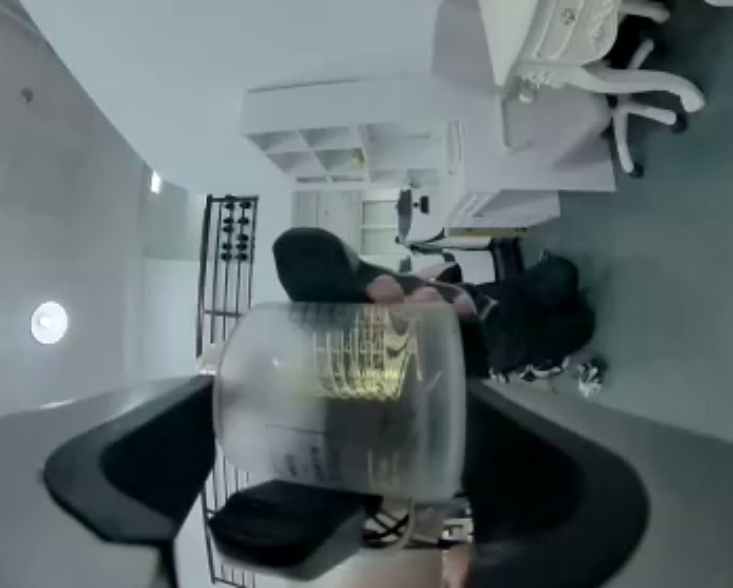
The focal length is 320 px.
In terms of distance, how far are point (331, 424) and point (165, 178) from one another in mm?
3575

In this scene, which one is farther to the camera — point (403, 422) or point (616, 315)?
point (616, 315)

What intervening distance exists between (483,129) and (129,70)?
1.76m

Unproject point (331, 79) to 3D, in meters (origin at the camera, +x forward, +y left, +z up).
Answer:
(1.314, 0.152, 1.038)

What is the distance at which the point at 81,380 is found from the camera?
310.1cm

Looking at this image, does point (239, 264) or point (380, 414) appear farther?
point (239, 264)

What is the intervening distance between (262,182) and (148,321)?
276.2cm

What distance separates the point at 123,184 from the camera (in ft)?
11.51

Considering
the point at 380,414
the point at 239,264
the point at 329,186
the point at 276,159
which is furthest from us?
the point at 239,264

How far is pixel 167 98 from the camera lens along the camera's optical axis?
135.3 centimetres

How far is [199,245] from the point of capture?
12.792ft

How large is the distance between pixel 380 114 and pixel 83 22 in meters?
1.40

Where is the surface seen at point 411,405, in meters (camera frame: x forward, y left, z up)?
(0.100, -0.014, -0.035)

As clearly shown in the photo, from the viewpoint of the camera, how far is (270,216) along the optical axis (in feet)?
11.18

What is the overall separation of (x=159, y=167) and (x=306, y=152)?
1784 millimetres

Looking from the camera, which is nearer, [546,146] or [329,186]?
[546,146]

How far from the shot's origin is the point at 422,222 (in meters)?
2.57

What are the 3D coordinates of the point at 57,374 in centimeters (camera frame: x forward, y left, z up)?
(278.5, 354.1, -113.2)

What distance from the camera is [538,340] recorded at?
1566mm

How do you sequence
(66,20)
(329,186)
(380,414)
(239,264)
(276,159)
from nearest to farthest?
(380,414) < (66,20) < (276,159) < (329,186) < (239,264)

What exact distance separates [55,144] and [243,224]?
2566 mm

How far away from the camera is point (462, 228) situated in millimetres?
2401

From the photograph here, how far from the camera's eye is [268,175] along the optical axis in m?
2.72
